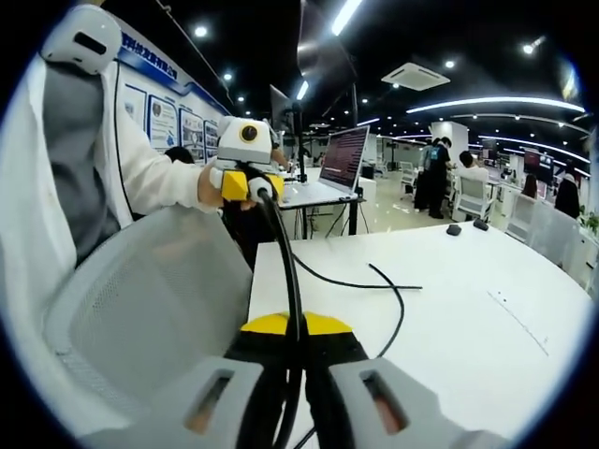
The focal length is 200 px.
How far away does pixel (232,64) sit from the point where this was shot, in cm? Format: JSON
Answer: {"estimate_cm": 219.3}
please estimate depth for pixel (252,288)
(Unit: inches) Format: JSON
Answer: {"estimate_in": 17.1}
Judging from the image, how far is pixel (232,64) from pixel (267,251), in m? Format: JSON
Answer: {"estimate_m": 3.214}
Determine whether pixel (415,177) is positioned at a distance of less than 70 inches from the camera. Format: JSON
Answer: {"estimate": false}
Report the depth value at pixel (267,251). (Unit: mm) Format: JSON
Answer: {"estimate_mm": 612}
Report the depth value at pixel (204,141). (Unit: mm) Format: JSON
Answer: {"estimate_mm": 2779}
